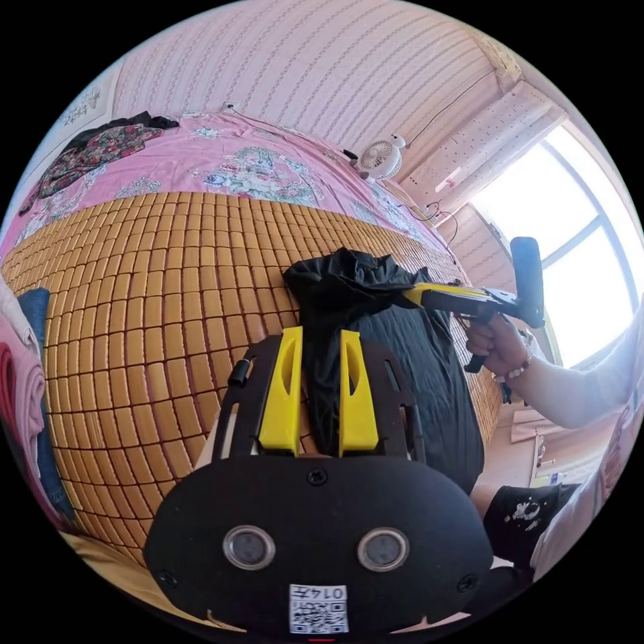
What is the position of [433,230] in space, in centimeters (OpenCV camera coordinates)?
(71.5, -64.3, 101.6)

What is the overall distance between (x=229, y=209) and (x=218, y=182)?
0.119 metres

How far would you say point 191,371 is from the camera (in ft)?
0.527

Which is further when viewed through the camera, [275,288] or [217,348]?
[275,288]

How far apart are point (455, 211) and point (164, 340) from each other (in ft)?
6.514

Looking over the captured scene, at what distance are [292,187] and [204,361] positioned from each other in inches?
18.71

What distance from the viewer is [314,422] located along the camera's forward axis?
0.204 m

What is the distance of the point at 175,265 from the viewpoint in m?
0.191

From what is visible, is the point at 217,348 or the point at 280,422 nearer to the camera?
the point at 280,422

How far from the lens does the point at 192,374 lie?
160 mm

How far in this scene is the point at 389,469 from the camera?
0.153ft

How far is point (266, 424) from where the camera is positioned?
6.5cm

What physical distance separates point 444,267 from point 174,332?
3.194 ft

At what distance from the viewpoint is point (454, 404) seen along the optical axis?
14.05 inches

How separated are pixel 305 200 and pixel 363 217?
202 mm

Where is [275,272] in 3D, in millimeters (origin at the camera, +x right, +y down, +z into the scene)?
(-73, -85, 270)

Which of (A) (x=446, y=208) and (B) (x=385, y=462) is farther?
(A) (x=446, y=208)

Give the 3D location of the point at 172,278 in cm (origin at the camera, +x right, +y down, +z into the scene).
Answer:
(-18.7, -6.2, 18.4)

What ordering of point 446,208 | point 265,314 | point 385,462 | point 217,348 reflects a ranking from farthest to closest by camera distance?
point 446,208 > point 265,314 > point 217,348 > point 385,462

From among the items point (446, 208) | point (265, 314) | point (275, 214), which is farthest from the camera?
point (446, 208)

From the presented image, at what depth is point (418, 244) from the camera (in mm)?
690

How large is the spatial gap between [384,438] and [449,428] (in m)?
0.399

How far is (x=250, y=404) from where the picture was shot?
0.234ft
